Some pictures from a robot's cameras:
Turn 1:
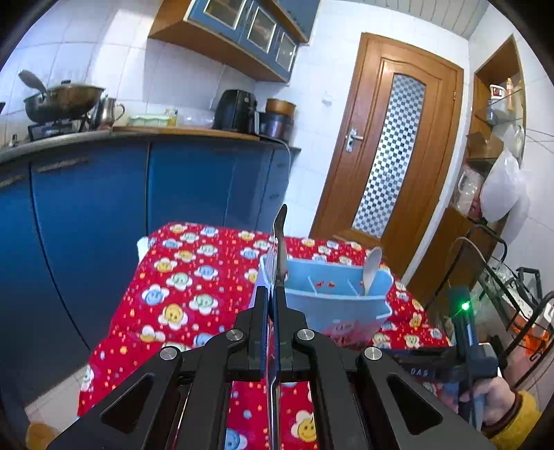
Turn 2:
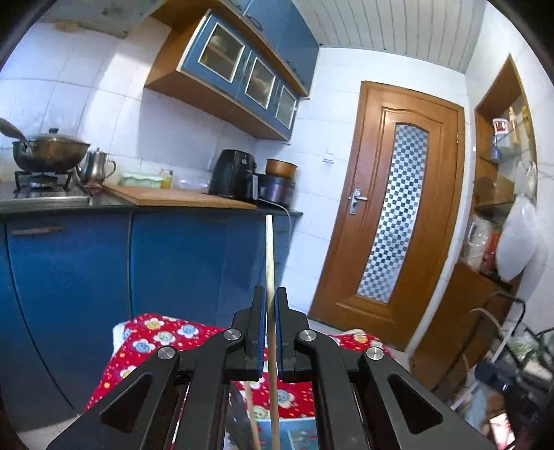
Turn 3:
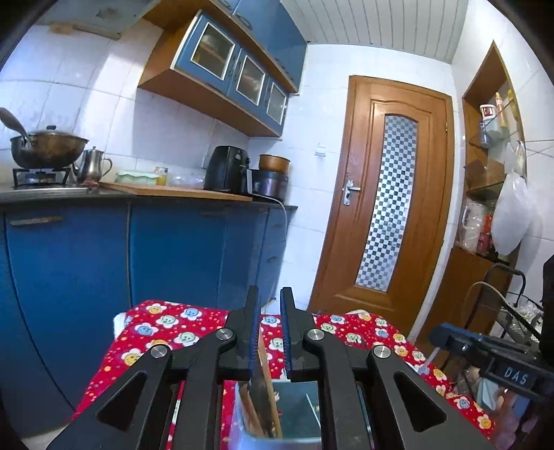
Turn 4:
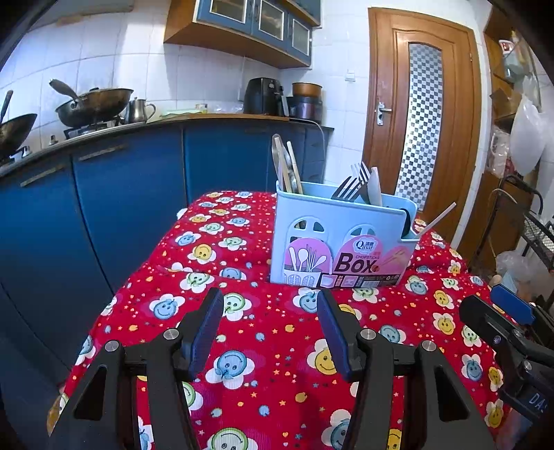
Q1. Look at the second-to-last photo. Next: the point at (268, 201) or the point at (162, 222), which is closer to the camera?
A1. The point at (162, 222).

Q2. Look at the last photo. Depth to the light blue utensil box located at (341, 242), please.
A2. About 220 mm.

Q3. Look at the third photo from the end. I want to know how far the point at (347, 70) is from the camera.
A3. About 1276 mm.

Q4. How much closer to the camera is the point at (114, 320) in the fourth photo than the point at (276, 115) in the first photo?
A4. 1139 mm.

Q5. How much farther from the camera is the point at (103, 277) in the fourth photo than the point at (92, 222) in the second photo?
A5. 136 mm.

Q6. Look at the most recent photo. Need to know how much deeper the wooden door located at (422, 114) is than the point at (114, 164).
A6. About 551 mm.

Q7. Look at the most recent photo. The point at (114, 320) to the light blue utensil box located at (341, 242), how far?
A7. About 262 mm.

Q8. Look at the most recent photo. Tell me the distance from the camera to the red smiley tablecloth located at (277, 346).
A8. About 178 mm.

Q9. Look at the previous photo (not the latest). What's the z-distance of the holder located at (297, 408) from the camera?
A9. About 151 mm.

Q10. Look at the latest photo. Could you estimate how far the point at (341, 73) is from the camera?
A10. About 1208 mm.

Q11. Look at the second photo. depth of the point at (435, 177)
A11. About 1105 mm.

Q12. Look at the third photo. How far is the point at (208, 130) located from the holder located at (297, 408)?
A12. About 1493 mm.

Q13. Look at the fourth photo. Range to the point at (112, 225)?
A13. About 516 mm.

